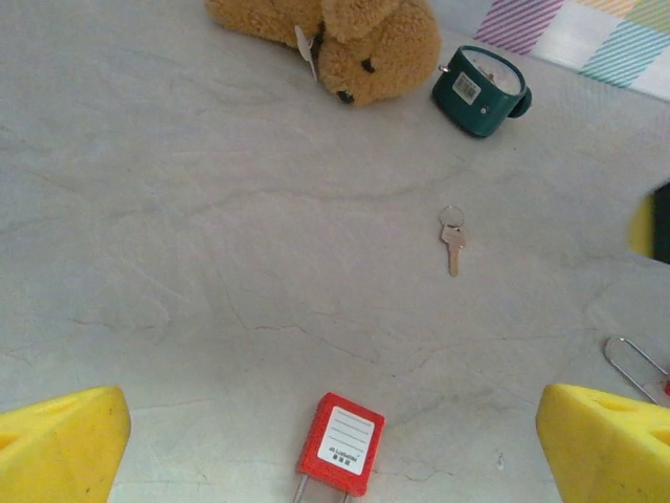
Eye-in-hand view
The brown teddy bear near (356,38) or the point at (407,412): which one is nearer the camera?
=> point at (407,412)
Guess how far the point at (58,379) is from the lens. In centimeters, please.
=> 22.9
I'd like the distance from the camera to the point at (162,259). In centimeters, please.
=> 28.3
